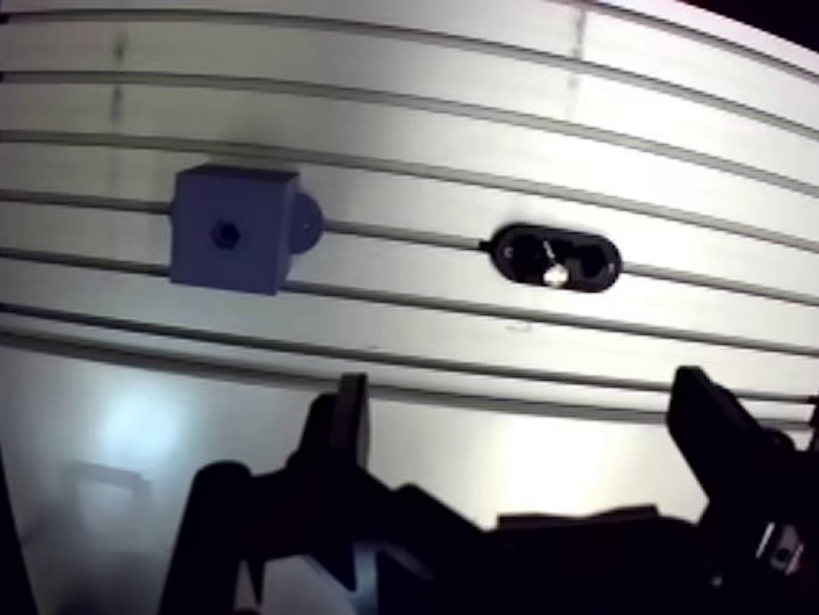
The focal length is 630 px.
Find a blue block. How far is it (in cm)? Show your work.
Pixel: (246, 218)
Opposite edges: (240, 290), (251, 171)
Size in the image = sqrt((251 - 240)^2 + (290 - 171)^2) = 120 px
Actual size ≈ 7.8 cm
Distance from the camera = focal length * actual size / size in the image = 630 * 7.8 / 120 = 41.0 cm
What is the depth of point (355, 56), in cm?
42.8
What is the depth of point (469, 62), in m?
0.43
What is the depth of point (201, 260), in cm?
39.8
